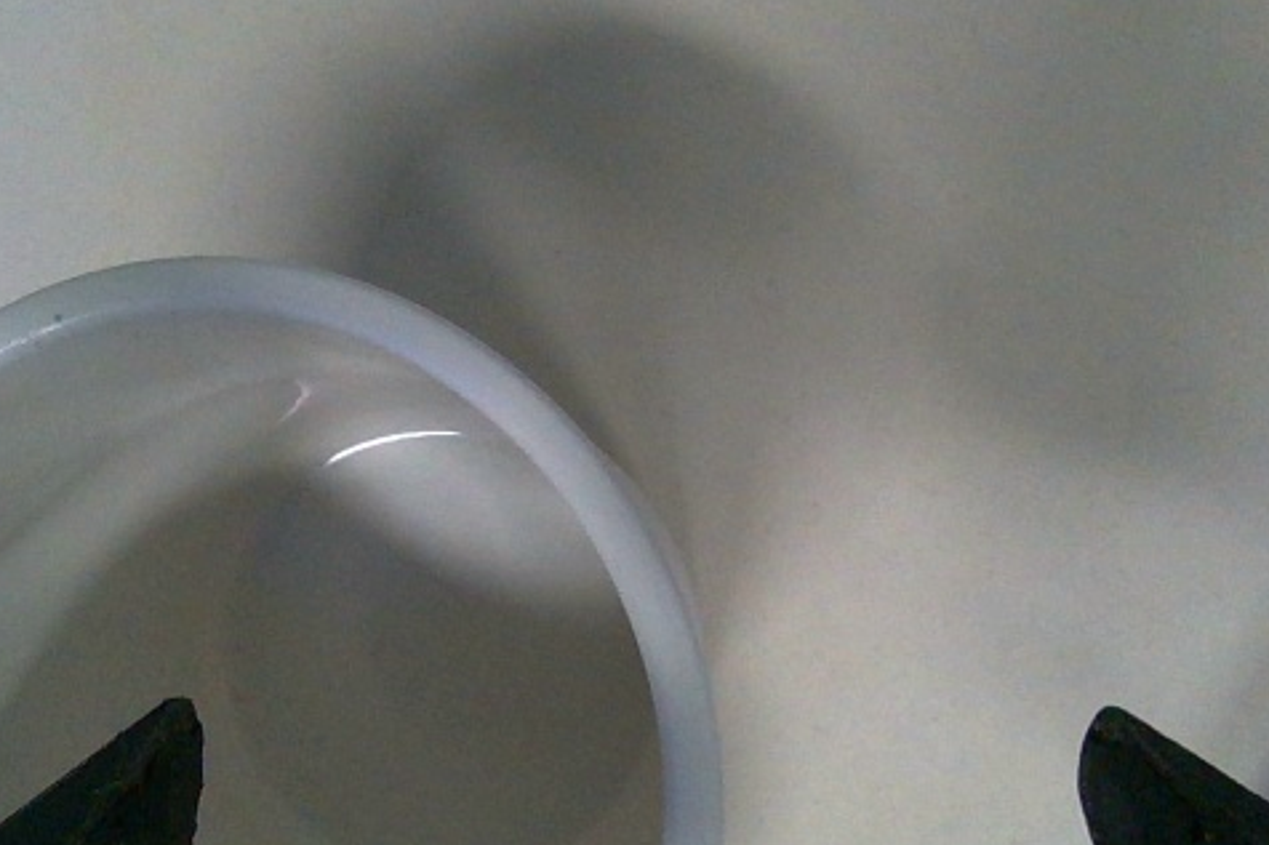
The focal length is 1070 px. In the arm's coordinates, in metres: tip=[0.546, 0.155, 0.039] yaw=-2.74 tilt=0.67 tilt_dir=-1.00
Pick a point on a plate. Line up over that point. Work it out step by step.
Plate: pixel (982, 382)
Where the gripper would land: (638, 735)
Offset right in the image ≈ 0.049 m
Offset up in the image ≈ 0.050 m
Image right, in the arm's axes = (cos(yaw), sin(yaw)) = (cos(-2.74), sin(-2.74)) = (-0.920, -0.391)
Image up, in the arm's axes = (-sin(yaw), cos(yaw)) = (0.391, -0.920)
Move = offset right × image right + offset up × image up = 0.049 × (-0.920, -0.391) + 0.050 × (0.391, -0.920) = (-0.026, -0.065) m
New position = tip + move = (0.546, 0.155) + (-0.026, -0.065) = (0.520, 0.090) m
Length of the move = √((-0.026)² + (-0.065)²) = 0.070 m
Lined up before the move (within 0.02 m)? 0.070 ≥ 0.02, so no
